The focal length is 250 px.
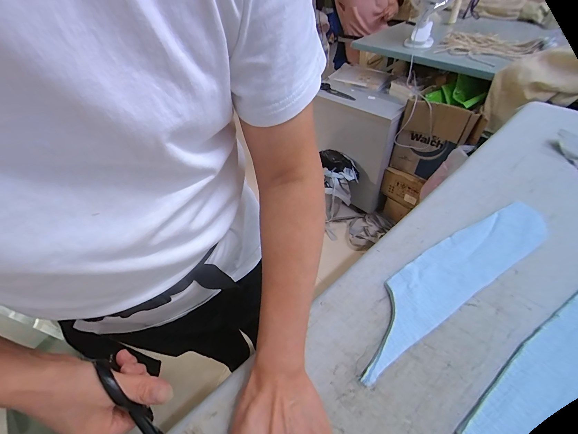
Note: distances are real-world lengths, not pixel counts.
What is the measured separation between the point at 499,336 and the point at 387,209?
1.123 metres

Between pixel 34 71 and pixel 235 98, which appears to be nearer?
pixel 34 71

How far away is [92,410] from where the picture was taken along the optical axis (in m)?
0.233

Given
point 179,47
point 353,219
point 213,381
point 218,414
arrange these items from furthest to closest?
point 353,219 → point 213,381 → point 218,414 → point 179,47

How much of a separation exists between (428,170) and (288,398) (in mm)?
1135

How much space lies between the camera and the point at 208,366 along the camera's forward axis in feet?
3.269

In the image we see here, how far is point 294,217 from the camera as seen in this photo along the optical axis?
266 mm

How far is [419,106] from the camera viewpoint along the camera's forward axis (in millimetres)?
1292

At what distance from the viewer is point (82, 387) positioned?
9.18 inches

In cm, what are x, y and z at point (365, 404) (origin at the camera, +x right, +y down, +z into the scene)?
(8.8, 21.7, 29.0)

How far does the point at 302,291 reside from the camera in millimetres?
276

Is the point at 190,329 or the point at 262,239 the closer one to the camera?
the point at 262,239

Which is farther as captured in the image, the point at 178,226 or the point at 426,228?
the point at 426,228

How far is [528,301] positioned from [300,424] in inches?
13.70

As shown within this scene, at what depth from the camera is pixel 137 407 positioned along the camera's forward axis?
25.3 centimetres

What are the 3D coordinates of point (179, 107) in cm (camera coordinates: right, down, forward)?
(-6.7, -6.7, 15.4)

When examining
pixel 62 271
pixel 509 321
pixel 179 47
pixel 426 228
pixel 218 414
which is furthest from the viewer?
pixel 426 228

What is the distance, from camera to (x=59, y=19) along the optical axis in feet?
0.350

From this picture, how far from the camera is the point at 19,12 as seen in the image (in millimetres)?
99

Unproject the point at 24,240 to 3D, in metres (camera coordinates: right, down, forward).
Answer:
(-0.160, 0.014, 0.151)

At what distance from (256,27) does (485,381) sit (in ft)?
1.398

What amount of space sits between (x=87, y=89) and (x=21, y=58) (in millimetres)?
22

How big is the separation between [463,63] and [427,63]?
1.505ft
